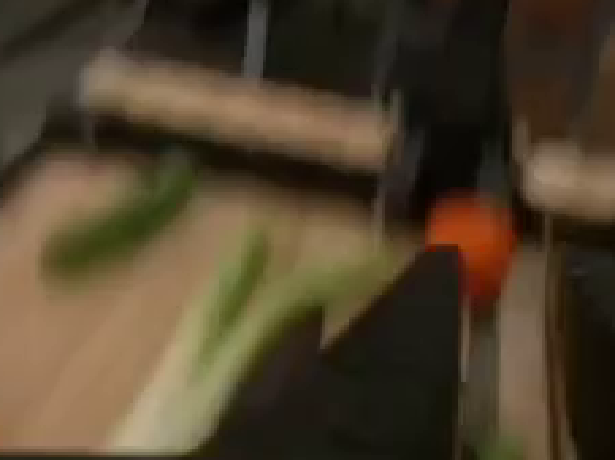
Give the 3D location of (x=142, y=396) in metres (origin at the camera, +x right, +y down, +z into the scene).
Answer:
(-0.097, 0.100, 0.567)

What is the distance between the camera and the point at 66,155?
33.27 inches

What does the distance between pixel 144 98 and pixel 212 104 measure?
0.224ft

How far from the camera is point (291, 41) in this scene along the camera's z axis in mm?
3024

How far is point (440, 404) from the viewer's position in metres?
0.077

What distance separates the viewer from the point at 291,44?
3003 millimetres

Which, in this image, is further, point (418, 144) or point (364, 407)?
point (418, 144)

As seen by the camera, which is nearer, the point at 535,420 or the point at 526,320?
the point at 535,420

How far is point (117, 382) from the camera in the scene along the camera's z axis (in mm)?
621

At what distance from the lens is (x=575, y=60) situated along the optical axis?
8.378 feet

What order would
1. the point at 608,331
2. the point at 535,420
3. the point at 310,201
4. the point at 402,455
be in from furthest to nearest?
the point at 310,201 > the point at 535,420 > the point at 608,331 > the point at 402,455

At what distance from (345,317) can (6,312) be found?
0.796 ft

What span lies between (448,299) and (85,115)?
824 millimetres

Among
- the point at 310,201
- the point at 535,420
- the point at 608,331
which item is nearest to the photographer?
the point at 608,331

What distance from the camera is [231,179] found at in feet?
2.729

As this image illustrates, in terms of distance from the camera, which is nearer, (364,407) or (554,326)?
(364,407)

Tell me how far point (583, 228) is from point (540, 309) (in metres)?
0.107

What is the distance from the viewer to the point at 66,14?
125.43 inches

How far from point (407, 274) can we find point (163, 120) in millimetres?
813

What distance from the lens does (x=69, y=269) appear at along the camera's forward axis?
27.85 inches

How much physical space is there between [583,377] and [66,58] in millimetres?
2983

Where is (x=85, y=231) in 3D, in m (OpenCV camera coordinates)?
(-0.168, -0.001, 0.714)

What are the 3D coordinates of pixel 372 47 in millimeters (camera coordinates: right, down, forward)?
(231, -643, 3053)
